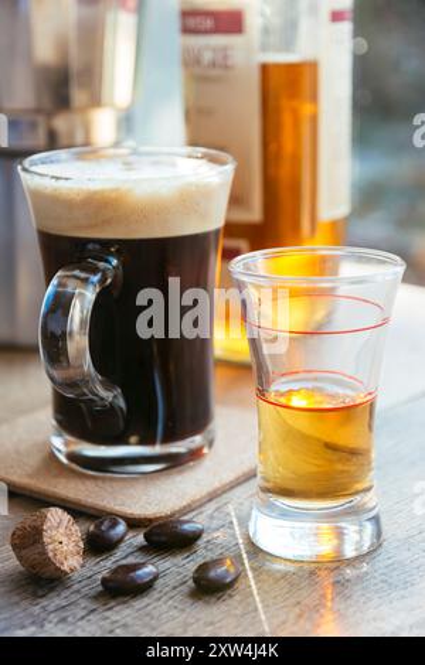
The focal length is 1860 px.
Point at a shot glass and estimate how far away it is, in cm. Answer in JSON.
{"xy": [318, 395], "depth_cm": 57.7}
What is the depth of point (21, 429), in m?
0.69
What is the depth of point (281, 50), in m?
0.74
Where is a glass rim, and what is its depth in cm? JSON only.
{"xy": [129, 149], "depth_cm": 67.6}
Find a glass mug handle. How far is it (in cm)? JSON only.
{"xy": [75, 334], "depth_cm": 59.7}
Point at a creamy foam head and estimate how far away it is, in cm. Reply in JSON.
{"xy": [126, 194], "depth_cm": 62.1}
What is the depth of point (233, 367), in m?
0.77
